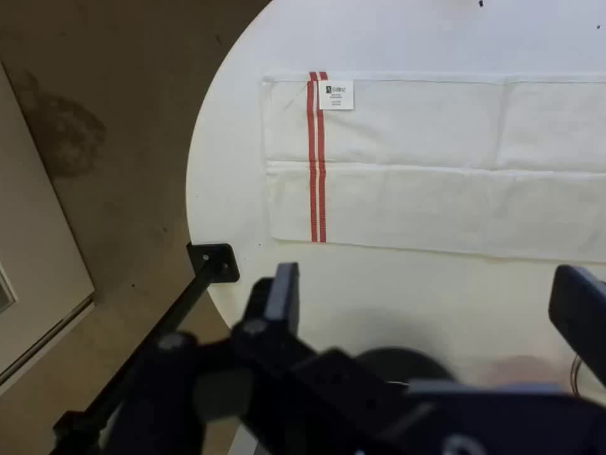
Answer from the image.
Checking pixel (x=145, y=427) against pixel (x=153, y=210), the one with less depth is pixel (x=145, y=427).
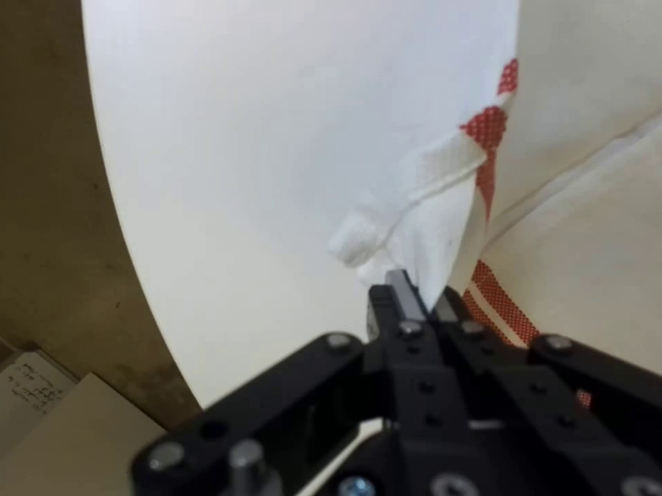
Checking pixel (x=85, y=94) against pixel (x=107, y=353), the one with less depth is pixel (x=85, y=94).
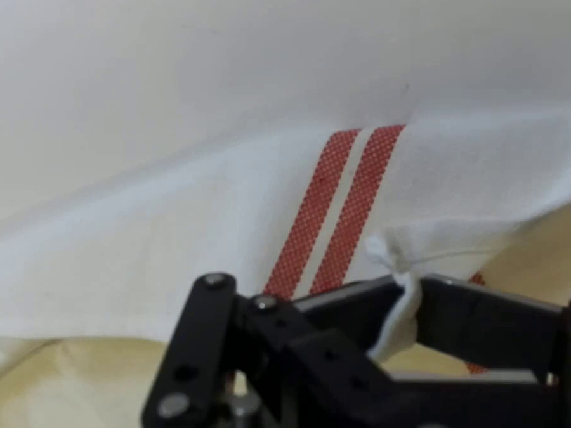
Checking pixel (x=372, y=418) against pixel (x=347, y=218), the one with less depth is pixel (x=372, y=418).
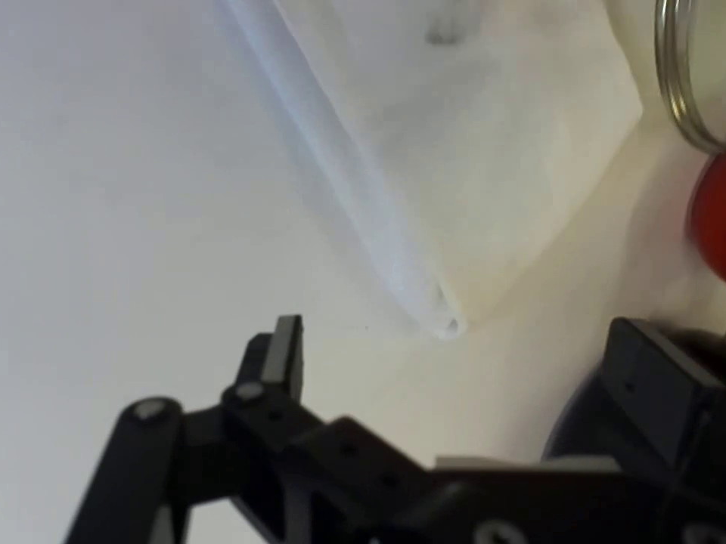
Checking pixel (x=243, y=310) against pixel (x=478, y=474), the one with less depth is pixel (x=478, y=474).
